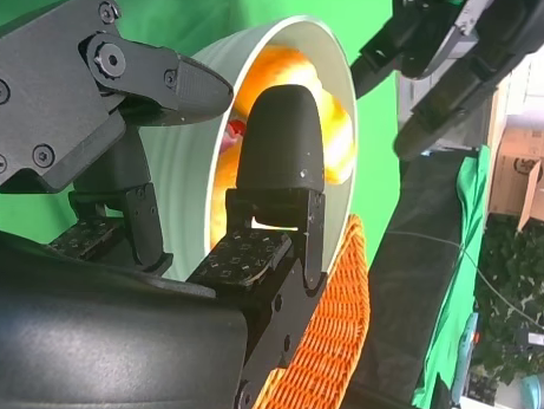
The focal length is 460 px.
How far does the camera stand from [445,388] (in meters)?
1.19

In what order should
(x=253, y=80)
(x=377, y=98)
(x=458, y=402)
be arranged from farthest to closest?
(x=458, y=402)
(x=377, y=98)
(x=253, y=80)

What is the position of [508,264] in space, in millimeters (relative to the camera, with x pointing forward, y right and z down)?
(4031, 2036, 516)

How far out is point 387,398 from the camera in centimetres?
86.6

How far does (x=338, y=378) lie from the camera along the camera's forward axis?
493 mm

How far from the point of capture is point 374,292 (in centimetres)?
106.0

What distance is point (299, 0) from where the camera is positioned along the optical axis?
0.44 m

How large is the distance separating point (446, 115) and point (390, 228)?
2.935 ft

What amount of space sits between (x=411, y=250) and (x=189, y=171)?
3.240ft

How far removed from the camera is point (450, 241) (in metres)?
1.13

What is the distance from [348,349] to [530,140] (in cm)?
216.6

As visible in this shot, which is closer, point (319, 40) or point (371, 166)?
point (319, 40)

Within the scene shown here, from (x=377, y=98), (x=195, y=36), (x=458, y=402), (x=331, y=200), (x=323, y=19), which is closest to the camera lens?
(x=195, y=36)

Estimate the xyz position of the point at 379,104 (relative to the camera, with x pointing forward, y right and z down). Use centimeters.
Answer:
(69.5, 16.0, -14.9)

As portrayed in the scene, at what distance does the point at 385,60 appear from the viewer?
0.28 meters

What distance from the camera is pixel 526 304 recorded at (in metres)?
4.10

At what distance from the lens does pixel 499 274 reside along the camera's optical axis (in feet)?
13.26

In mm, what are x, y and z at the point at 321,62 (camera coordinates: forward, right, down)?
(320, 34, -98)

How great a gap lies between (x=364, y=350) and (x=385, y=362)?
4.8cm

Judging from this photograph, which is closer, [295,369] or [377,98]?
[295,369]

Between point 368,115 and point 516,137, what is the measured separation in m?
1.97

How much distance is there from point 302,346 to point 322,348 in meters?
0.02
